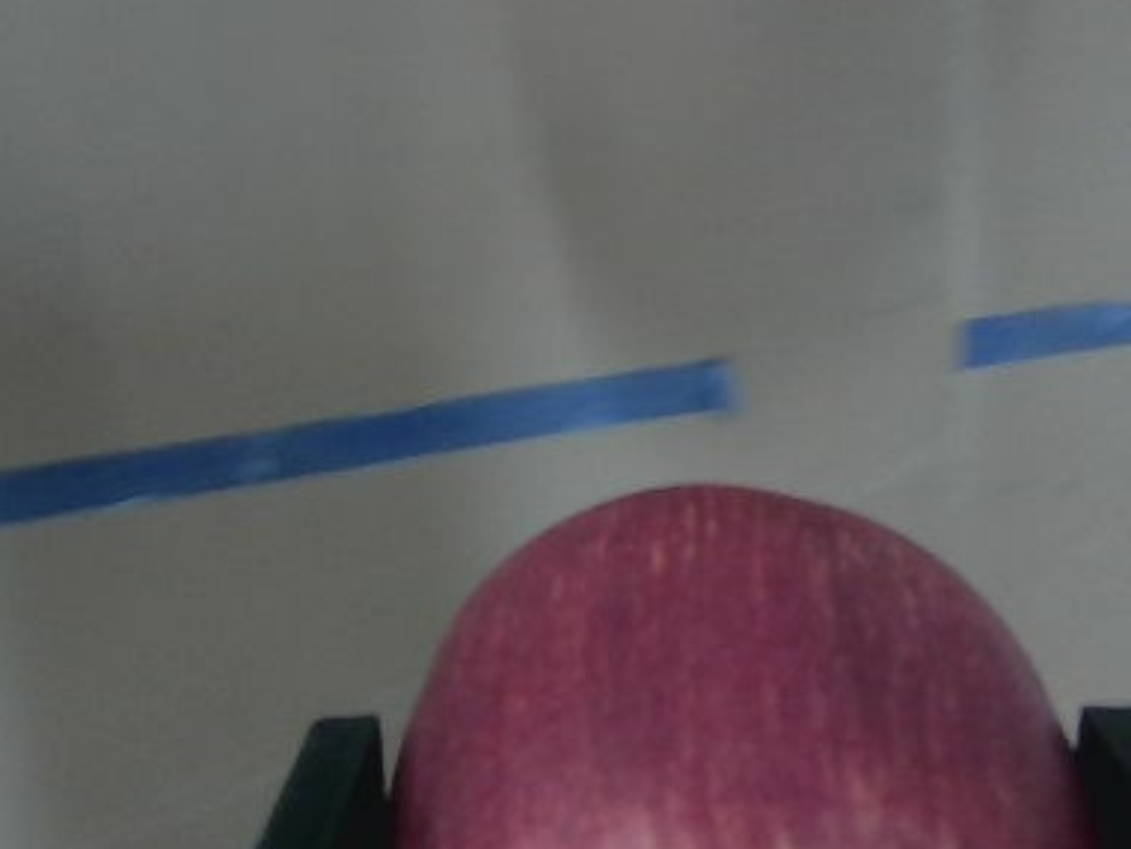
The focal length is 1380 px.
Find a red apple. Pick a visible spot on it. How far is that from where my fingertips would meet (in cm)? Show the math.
Where the fingertips would meet: at (723, 763), depth ≈ 16.0 cm
Red apple: at (722, 737), depth ≈ 13.2 cm
Forward = object depth - fingertip depth = 13.2 - 16.0 = -2.8 cm
Right of the fingertips ≈ -0.2 cm
Down from the fingertips ≈ -1.3 cm
Distance = √(forward² + right² + down²) = √((-2.8)² + (-0.2)² + (-1.3)²) = 3.1 cm
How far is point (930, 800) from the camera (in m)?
0.131
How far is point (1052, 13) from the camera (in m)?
0.264
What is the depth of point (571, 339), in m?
0.264
